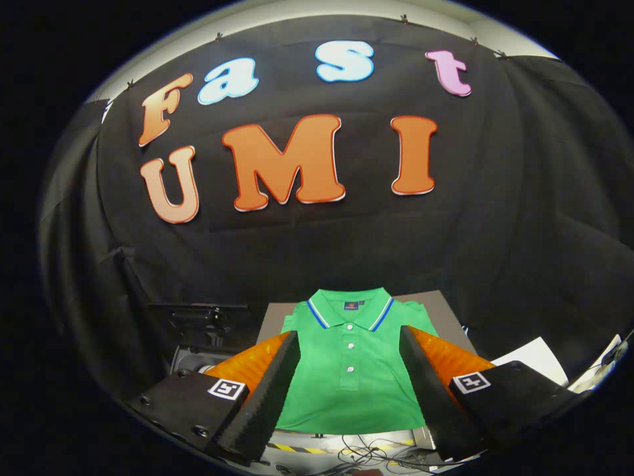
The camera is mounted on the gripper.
Which is the far one, the spot at (498, 199) or the grey table @ (447, 313)?
My answer is the spot at (498, 199).
Please report the distance between the lens and the spot at (250, 305). Round it.
Maybe 37 in.
How far is the spot at (339, 134) from me, looking through this camera? Round it.
It's roughly 25 in from the lens.
Is the spot at (376, 363) nearer to the point the photo was taken from than the spot at (406, 104)?
Yes
From the viewpoint of this shot, is the spot at (524, 238) under 14 in away?
No
Compute the depth of the spot at (421, 120) in camera coordinates. Round it.
I'd estimate 23 in.
In the actual world, the spot at (339, 134) is how far from the grey table @ (447, 313)? Round it.
Roughly 26 in.
